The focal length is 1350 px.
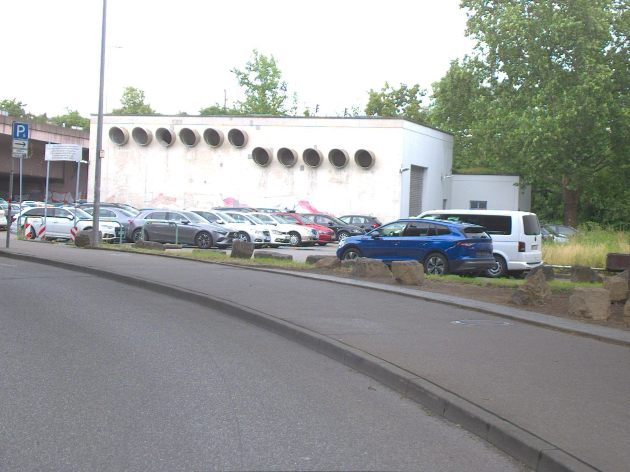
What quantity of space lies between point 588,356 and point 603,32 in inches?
2722

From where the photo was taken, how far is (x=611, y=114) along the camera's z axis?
3060 inches

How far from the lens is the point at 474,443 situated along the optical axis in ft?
28.5

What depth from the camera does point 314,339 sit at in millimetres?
14256

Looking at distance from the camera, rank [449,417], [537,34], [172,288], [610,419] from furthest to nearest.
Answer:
1. [537,34]
2. [172,288]
3. [449,417]
4. [610,419]

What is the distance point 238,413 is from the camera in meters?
9.73

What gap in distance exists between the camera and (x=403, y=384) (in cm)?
1110

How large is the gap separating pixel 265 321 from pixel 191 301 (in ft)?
12.1

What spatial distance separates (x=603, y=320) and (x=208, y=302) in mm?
5853

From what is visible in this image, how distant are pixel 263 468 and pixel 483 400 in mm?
2367

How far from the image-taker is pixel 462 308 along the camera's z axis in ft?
58.2

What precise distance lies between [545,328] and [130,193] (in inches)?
2563

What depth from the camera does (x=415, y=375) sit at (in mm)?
10911

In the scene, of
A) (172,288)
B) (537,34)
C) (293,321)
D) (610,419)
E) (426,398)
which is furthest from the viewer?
(537,34)

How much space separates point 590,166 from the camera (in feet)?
259

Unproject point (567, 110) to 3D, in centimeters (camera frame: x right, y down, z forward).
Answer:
(1483, -732, 7945)

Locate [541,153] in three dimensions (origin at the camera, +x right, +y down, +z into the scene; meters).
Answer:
(12.93, -4.66, 77.03)

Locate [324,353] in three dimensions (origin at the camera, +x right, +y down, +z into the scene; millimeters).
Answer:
(94, 1161, 13489)

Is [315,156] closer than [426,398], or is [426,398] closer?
[426,398]

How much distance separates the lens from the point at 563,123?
248 feet

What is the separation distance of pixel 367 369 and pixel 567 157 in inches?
2729

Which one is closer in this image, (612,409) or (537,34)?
(612,409)
